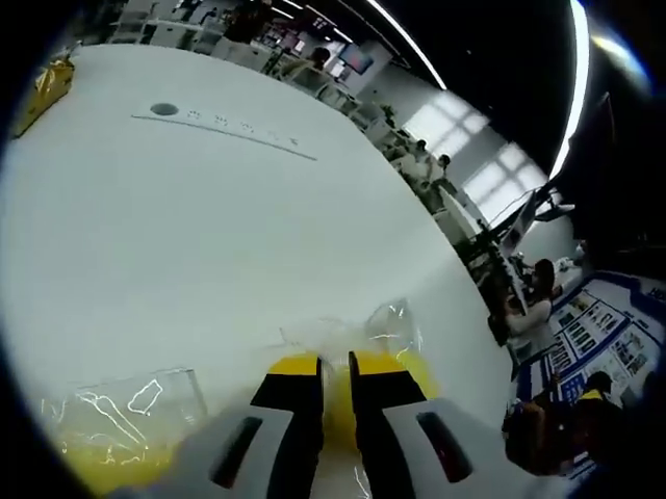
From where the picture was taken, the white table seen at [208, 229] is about 5.6 in away.
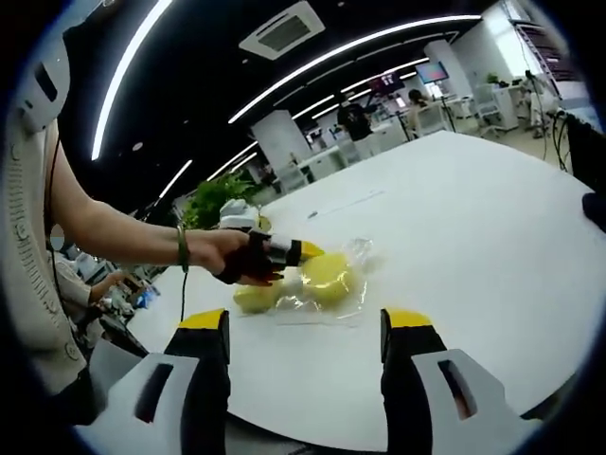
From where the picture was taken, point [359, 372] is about 6.2 in away.
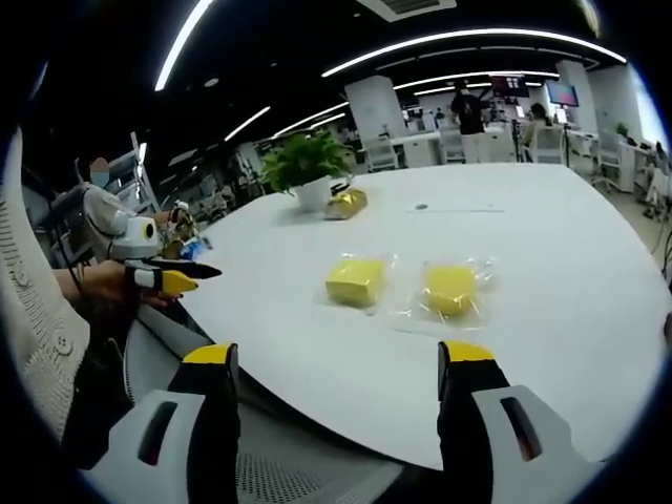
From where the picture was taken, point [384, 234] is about 21.7 in away.
